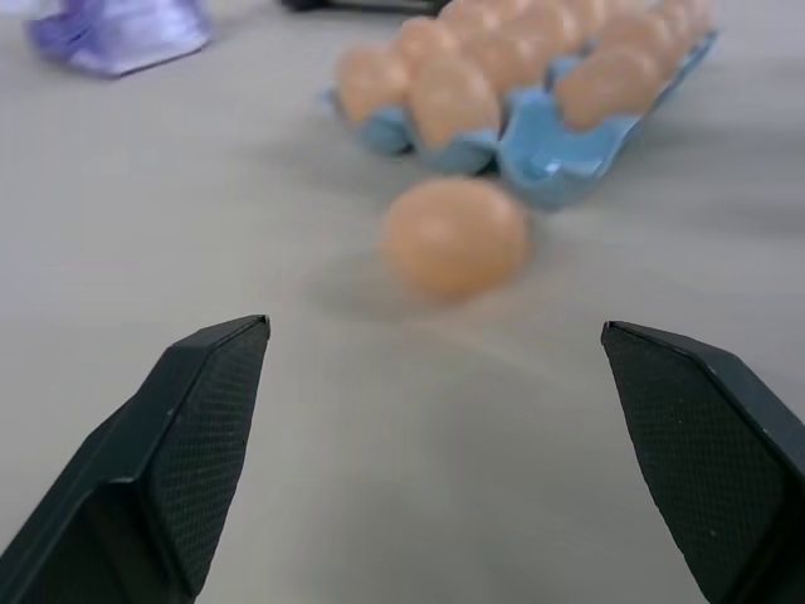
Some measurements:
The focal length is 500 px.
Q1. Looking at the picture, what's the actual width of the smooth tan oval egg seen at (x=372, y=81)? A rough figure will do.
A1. approx. 4 cm

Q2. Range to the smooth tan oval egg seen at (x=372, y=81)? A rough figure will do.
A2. approx. 25 cm

